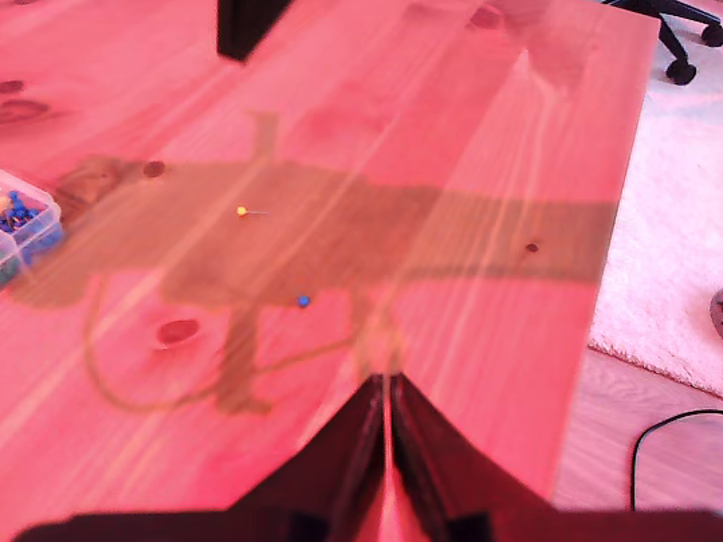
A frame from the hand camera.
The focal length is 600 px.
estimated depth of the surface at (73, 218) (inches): 11
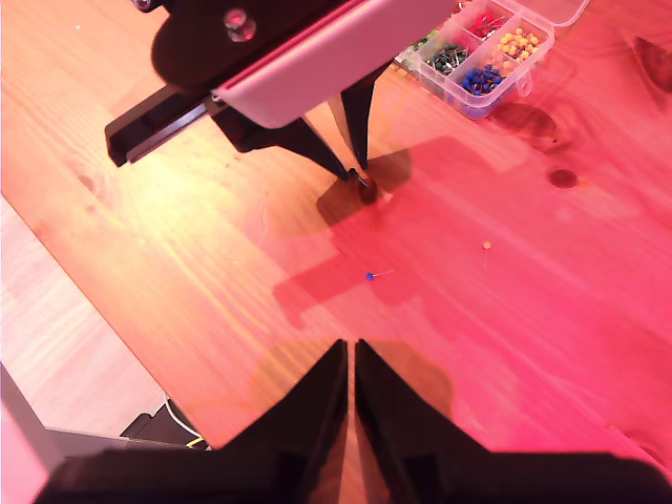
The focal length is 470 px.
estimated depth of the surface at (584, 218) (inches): 9
